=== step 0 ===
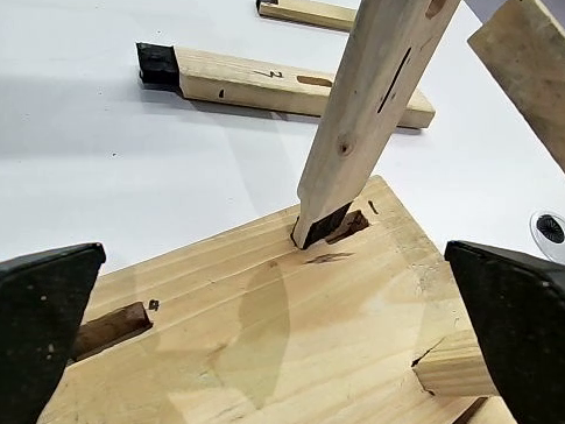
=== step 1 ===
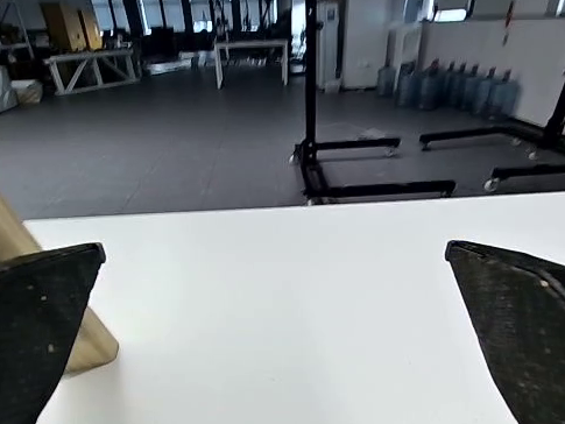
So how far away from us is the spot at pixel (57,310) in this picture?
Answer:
~75 millimeters
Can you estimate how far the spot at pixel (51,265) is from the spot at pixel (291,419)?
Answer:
~170 millimeters
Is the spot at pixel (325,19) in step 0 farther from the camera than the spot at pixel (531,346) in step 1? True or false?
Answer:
True
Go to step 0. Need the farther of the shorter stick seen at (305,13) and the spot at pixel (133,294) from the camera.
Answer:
The shorter stick seen at (305,13)
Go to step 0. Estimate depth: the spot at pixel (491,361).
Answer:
~80 millimeters
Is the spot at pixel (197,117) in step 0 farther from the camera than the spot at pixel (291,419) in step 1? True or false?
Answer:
True
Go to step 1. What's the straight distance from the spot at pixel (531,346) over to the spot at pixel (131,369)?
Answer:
~230 millimeters
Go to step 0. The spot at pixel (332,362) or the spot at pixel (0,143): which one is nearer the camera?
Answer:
The spot at pixel (332,362)
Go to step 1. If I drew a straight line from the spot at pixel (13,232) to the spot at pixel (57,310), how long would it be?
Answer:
~105 millimeters
